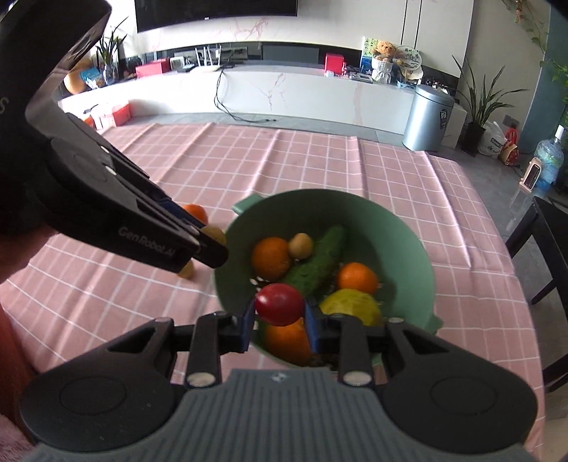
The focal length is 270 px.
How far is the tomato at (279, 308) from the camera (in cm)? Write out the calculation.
Physical span ≈ 2.3 cm
Endpoints: (279, 283), (279, 326)
Apparent span = 326 − 283 = 43 px
Depth = focal length × physical span ÷ apparent span = 270 × 2.3 ÷ 43 = 14.4 cm
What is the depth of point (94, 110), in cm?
152.4
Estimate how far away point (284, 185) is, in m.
0.422
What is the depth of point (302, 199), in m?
0.286
